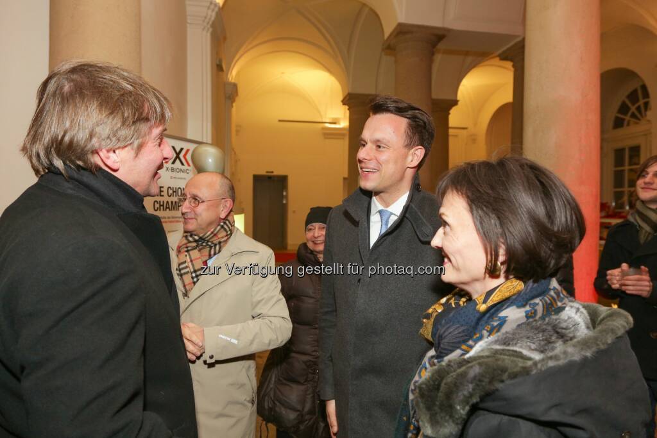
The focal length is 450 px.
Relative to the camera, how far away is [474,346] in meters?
1.06

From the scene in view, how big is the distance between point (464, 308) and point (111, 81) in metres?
1.10

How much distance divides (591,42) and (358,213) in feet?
9.55

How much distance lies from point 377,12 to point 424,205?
286 inches

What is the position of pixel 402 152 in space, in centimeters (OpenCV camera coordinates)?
(33, -29, 199)

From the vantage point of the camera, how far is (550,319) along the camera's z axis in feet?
3.36

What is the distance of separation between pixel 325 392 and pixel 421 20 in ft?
21.7

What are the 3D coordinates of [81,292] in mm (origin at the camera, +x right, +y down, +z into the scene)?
(-493, 147, 898)

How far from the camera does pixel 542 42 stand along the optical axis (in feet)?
12.1

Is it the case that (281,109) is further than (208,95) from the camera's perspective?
Yes

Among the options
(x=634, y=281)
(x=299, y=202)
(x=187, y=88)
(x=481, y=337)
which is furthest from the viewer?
(x=299, y=202)

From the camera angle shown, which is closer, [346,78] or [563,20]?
[563,20]

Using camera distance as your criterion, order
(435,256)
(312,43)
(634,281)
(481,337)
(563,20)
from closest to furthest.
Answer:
(481,337) < (435,256) < (634,281) < (563,20) < (312,43)

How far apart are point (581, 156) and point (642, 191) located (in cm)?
84

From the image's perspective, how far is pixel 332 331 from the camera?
221cm

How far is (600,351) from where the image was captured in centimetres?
96

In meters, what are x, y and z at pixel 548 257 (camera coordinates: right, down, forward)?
(0.56, 0.10, 1.14)

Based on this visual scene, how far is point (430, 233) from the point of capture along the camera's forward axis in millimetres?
1849

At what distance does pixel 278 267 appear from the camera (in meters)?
2.71

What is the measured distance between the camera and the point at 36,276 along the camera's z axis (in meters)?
0.90

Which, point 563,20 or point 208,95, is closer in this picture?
point 563,20

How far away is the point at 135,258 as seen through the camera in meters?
1.00

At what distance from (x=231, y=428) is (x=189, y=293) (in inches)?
27.1
